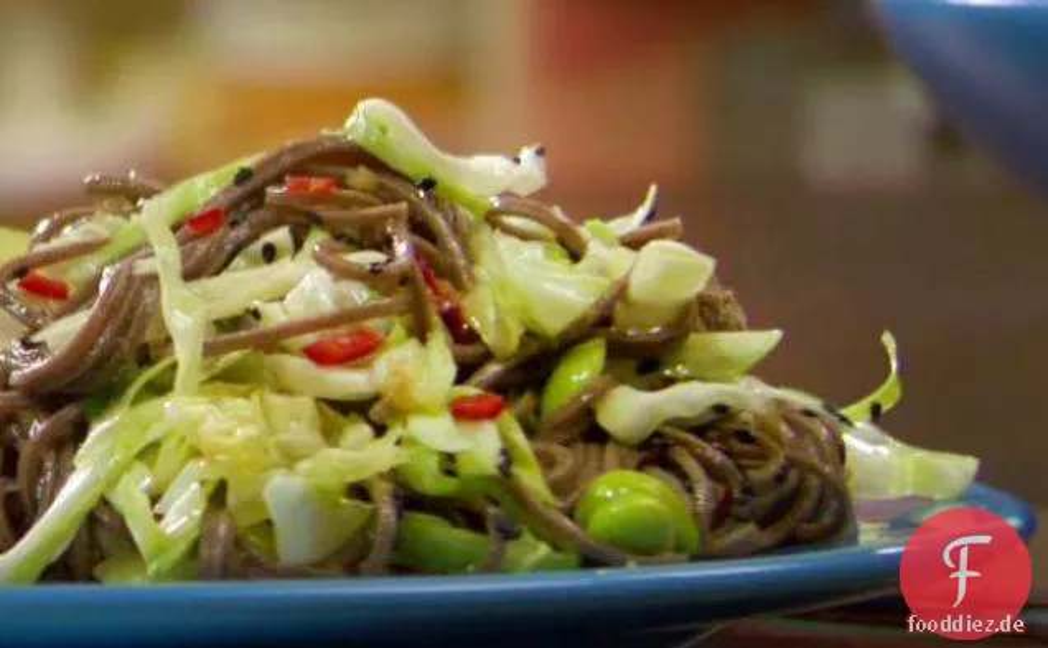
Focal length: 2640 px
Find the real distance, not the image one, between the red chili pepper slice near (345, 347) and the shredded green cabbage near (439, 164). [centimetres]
6.0 cm.
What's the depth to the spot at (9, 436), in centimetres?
49.8 cm.
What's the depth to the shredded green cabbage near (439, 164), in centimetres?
53.1 cm.
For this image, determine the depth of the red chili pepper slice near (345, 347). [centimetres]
48.7 cm.
